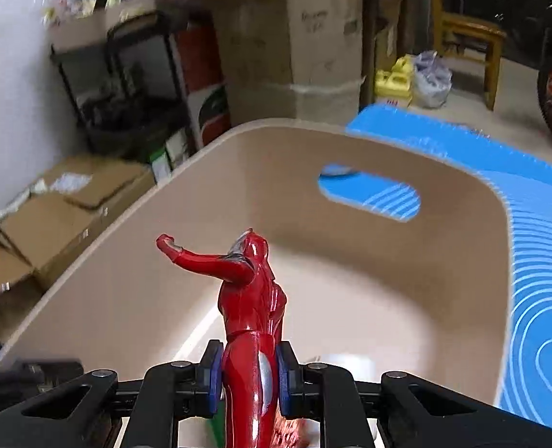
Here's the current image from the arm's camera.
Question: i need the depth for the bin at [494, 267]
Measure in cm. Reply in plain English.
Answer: Roughly 17.8 centimeters from the viewpoint.

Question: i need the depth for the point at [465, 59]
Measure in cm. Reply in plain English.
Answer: Roughly 157.5 centimeters from the viewpoint.

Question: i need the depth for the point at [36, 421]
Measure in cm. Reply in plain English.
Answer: Roughly 5.3 centimeters from the viewpoint.

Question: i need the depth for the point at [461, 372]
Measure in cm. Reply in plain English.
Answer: Roughly 16.9 centimeters from the viewpoint.

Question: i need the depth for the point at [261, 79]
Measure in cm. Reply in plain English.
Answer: Roughly 90.6 centimeters from the viewpoint.

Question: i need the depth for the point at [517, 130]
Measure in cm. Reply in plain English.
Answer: Roughly 144.6 centimeters from the viewpoint.

